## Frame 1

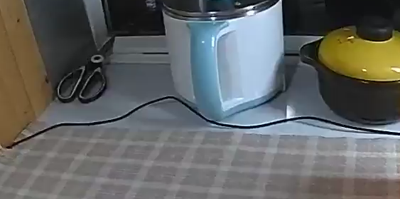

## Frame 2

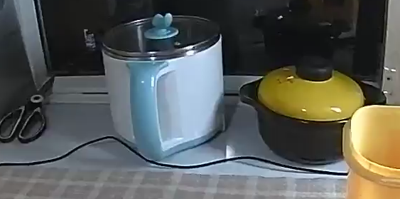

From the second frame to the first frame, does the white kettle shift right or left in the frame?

Right

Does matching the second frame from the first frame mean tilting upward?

Yes

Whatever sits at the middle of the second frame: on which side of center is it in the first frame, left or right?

Right

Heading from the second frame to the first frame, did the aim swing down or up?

Down

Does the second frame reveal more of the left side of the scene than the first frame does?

No

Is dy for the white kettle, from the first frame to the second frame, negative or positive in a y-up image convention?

Negative

